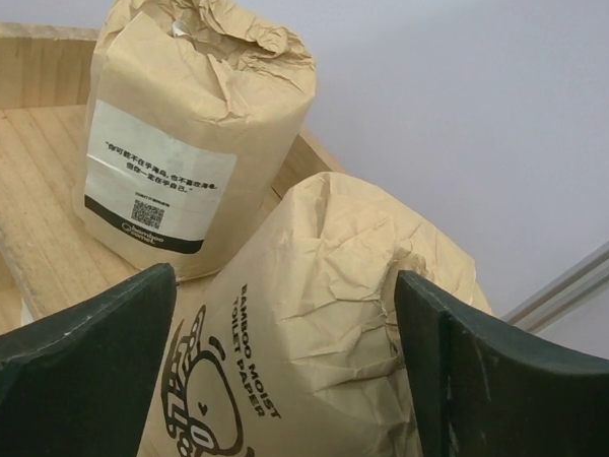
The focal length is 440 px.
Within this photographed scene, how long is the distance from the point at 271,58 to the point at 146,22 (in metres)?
0.07

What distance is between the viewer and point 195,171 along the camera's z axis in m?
0.19

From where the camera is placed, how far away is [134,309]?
0.11 meters

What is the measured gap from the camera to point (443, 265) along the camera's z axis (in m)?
0.15

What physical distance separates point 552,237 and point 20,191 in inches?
20.55

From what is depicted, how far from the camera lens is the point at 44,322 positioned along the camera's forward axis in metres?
0.09

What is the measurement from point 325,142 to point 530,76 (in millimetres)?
201

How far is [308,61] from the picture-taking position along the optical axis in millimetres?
223

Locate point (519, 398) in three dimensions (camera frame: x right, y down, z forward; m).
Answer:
(0.032, 0.025, 0.065)

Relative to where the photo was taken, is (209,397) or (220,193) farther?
(220,193)

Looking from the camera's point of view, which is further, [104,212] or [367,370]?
[104,212]

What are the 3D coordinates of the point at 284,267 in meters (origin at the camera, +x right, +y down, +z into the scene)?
(-0.006, 0.012, 0.129)

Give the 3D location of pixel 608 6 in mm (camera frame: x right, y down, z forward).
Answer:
(250, -182, 355)

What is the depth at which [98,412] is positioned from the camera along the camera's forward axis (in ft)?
0.31

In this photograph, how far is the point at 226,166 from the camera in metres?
0.19

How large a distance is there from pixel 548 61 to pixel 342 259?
0.36 meters

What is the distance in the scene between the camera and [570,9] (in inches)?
14.13

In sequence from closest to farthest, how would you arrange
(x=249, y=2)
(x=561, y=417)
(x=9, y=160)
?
(x=561, y=417) < (x=9, y=160) < (x=249, y=2)

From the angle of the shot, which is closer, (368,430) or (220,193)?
(368,430)

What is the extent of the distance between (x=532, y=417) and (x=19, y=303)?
18.15 inches

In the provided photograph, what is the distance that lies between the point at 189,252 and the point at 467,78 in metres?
0.31

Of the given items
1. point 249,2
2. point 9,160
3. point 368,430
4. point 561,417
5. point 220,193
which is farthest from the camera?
point 249,2

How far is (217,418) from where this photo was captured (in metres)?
0.15
